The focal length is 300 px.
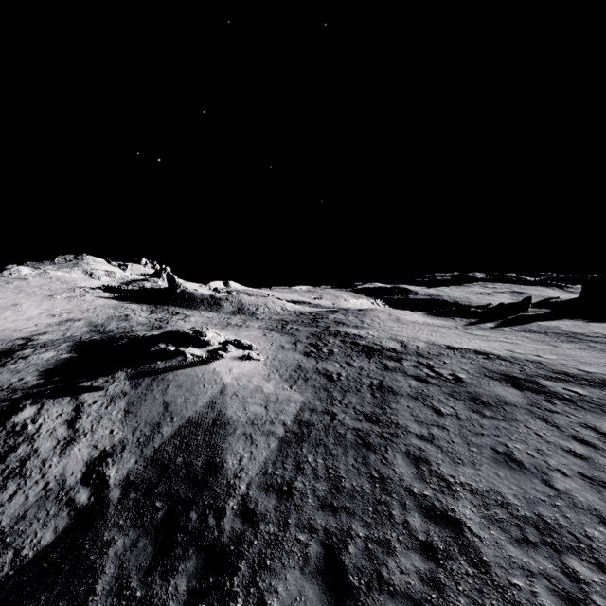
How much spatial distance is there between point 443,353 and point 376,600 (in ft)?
52.6

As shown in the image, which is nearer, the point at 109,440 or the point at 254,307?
the point at 109,440

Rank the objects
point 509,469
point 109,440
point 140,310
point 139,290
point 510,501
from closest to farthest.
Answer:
point 510,501
point 509,469
point 109,440
point 140,310
point 139,290

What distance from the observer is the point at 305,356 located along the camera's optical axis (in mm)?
19000

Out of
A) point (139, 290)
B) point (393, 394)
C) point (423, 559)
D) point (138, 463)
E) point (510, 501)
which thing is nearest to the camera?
point (423, 559)

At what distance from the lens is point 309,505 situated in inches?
303

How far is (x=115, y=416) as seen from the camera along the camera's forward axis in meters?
11.9

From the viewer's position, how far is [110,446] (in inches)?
410

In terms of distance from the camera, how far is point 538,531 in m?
6.38

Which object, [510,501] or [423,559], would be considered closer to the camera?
[423,559]

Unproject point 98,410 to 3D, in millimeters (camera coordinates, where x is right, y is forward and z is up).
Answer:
(-8150, 12102, -4292)

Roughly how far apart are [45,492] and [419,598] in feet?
32.2

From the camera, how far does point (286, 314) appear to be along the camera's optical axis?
41.8 m

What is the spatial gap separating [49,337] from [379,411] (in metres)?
28.3

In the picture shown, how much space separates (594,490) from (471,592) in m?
4.53

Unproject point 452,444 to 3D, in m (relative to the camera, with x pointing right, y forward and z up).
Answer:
(4.73, 9.60, -4.49)

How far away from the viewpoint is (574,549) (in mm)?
5930

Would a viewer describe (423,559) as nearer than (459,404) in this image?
Yes

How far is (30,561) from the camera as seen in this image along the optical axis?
6.92m

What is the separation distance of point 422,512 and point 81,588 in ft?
24.2

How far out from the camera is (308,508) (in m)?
7.59

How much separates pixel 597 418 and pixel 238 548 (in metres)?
12.5

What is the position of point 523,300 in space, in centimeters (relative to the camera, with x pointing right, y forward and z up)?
(2849, 3922, 31)
